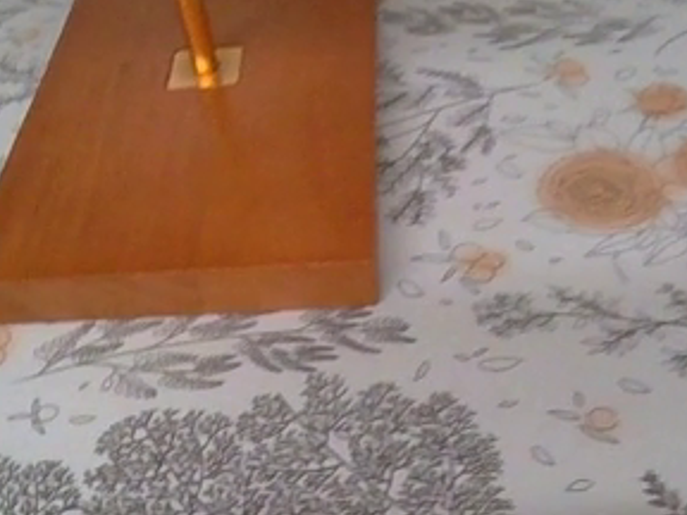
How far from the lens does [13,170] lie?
0.308m

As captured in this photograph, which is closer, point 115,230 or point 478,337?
point 478,337

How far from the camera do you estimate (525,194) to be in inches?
11.92

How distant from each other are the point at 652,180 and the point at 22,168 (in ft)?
0.667

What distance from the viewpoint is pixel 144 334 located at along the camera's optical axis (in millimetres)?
273

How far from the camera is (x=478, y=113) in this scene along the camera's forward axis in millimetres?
339

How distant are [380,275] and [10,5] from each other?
24.3 cm

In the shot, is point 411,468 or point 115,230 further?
point 115,230

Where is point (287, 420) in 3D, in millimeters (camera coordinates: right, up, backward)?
(-15, -43, -245)

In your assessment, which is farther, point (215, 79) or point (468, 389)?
point (215, 79)

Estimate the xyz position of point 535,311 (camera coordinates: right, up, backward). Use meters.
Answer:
(0.055, -0.016, -0.265)

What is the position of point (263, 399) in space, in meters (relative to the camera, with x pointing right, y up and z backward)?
(-0.021, -0.039, -0.251)

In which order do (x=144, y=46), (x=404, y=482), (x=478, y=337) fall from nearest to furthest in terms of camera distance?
(x=404, y=482) < (x=478, y=337) < (x=144, y=46)

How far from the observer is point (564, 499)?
21.8 centimetres

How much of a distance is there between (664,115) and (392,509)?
183mm

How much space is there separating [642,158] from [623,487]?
13.1cm

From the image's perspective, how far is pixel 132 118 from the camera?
0.324 metres

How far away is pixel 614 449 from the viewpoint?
0.747 ft

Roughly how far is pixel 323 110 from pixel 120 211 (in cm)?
7.5

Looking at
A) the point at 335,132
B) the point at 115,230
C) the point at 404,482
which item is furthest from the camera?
the point at 335,132

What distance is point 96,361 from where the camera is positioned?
267 mm

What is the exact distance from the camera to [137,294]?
27.2cm

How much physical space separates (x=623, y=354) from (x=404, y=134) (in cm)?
12.1
